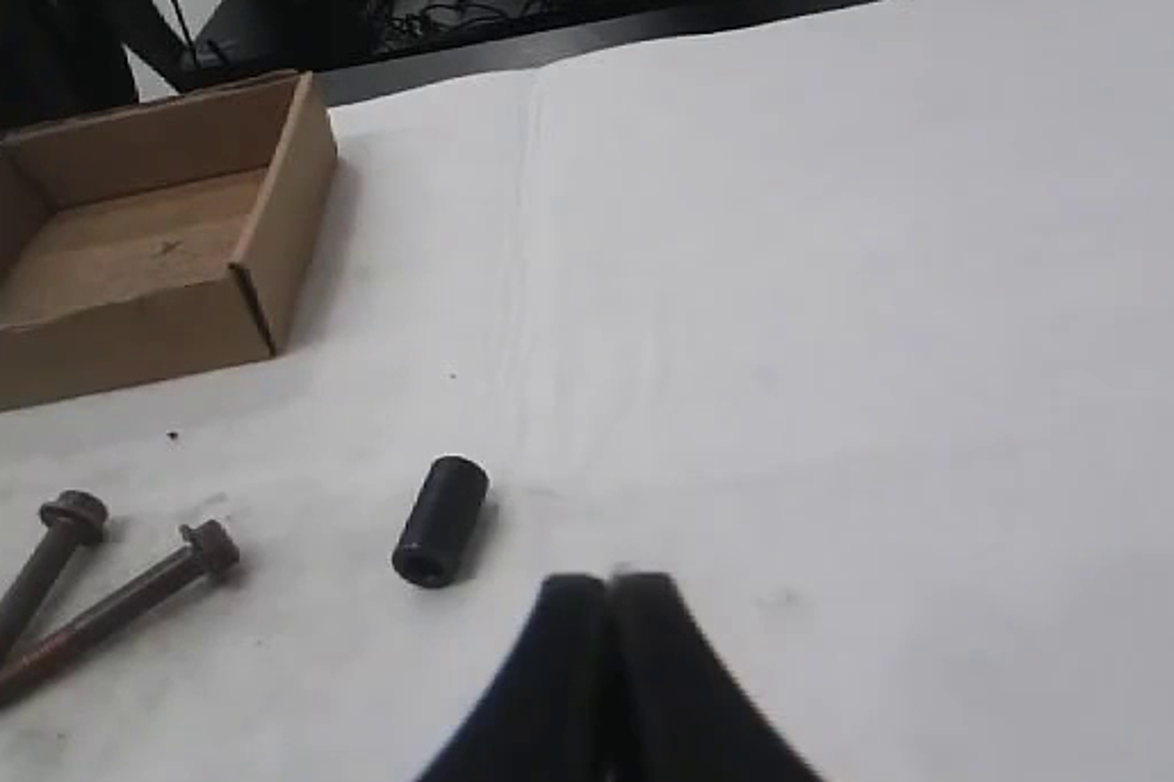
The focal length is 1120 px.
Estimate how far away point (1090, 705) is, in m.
0.24
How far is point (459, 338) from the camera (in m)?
0.39
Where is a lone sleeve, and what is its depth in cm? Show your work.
Location: (438, 520)
Endpoints: (416, 583), (471, 461)
Apparent span = sqrt((471 - 416)**2 + (583 - 461)**2) = 134 px
Real span ~ 3.8 cm
Distance = focal length * real span / apparent span = 1120 * 3.8 / 134 = 31.8 cm
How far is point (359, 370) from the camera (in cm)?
39.0
